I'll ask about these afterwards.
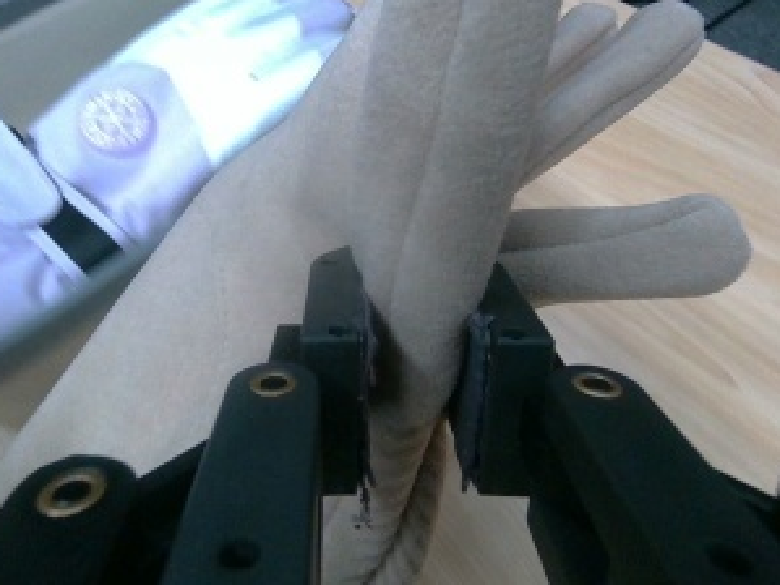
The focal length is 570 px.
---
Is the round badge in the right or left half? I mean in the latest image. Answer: left
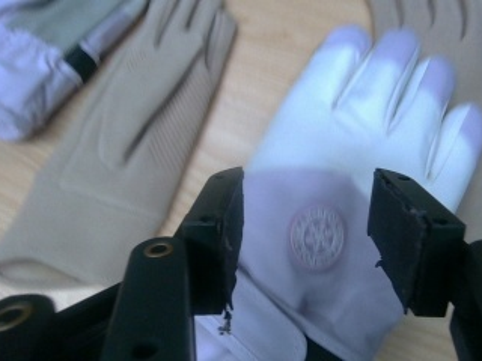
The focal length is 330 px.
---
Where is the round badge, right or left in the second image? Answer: right
